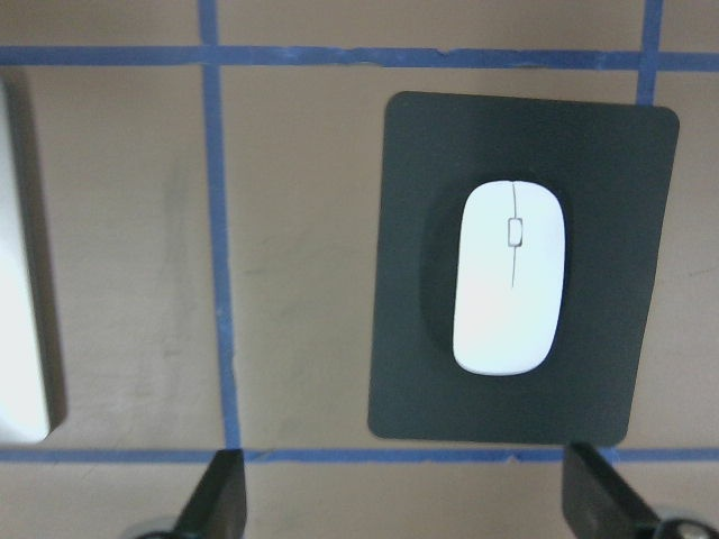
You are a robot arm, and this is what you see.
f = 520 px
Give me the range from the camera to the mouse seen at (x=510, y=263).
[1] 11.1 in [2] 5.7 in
[1]
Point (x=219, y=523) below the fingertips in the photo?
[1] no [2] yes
[2]
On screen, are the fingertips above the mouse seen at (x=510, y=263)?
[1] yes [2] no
[2]
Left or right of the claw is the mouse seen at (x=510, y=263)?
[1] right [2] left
[1]
